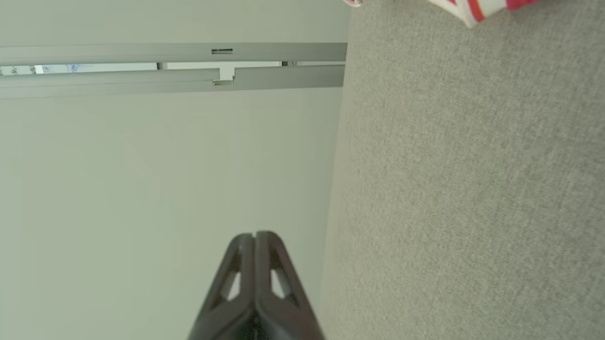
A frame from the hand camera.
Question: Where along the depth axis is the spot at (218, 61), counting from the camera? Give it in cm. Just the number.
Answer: 71.7

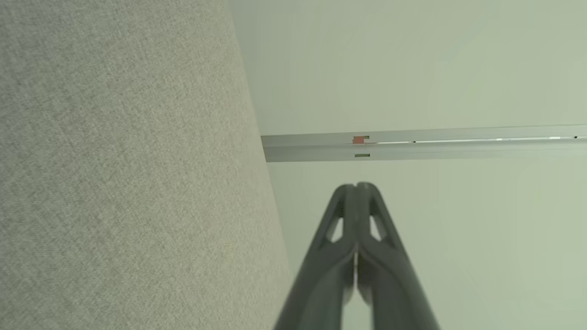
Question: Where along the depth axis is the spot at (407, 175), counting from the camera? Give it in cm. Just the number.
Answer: 79.8

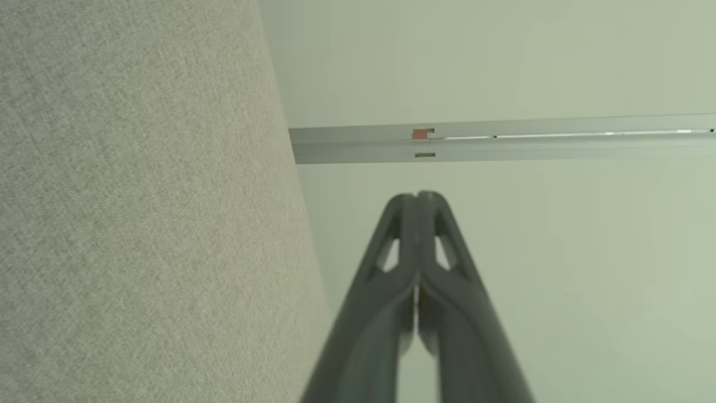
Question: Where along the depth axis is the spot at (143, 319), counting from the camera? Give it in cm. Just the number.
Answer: 24.6

